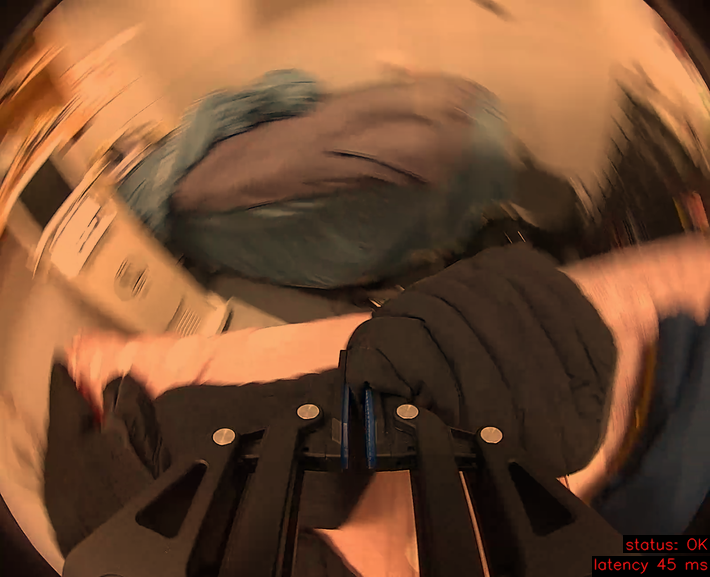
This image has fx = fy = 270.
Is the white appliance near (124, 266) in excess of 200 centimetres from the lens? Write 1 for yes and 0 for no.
0

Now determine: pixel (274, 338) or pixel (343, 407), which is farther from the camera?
Pixel (274, 338).

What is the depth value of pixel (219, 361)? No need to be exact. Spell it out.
Thirty-seven centimetres.

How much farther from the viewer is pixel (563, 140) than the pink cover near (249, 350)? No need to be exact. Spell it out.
Thirty-three centimetres.

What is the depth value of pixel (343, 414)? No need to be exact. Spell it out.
Eight centimetres.

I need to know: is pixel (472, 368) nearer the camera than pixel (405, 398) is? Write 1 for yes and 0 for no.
0

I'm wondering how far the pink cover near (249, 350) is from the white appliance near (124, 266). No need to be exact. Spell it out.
Eighty-three centimetres.

